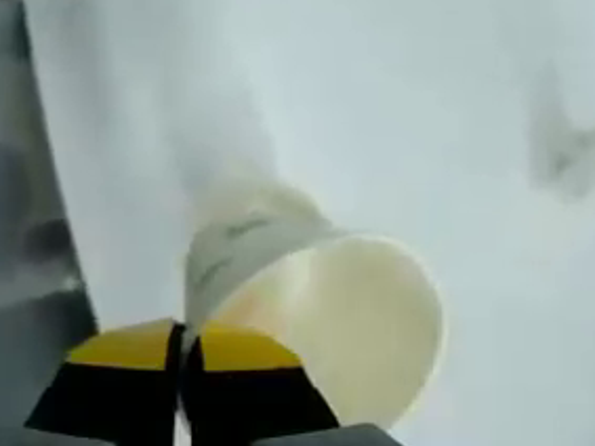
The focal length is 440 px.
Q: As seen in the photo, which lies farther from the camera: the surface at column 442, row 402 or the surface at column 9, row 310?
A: surface at column 442, row 402
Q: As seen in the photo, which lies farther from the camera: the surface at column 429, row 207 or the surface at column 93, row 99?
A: surface at column 429, row 207
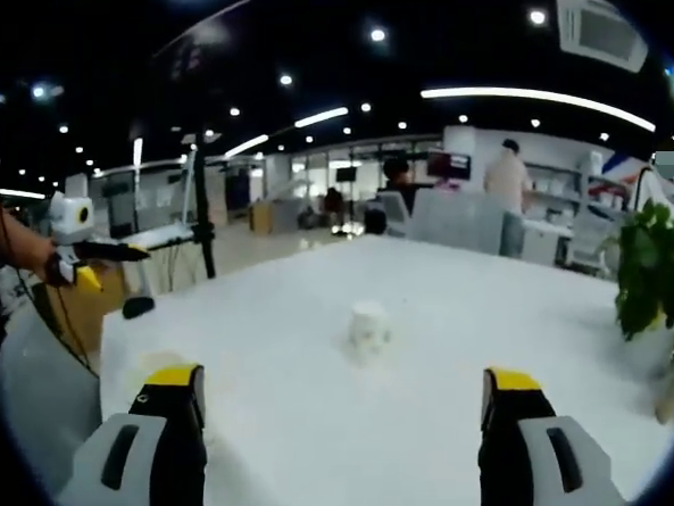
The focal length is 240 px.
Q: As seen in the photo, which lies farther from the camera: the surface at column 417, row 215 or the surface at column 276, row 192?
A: surface at column 276, row 192
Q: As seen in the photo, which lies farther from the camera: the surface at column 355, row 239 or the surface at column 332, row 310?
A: surface at column 355, row 239
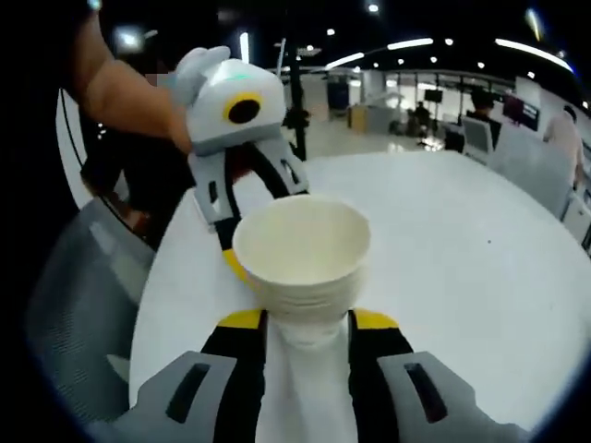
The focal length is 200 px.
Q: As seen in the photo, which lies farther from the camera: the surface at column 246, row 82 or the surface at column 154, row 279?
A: surface at column 154, row 279
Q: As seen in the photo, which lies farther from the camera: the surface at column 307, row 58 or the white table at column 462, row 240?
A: surface at column 307, row 58
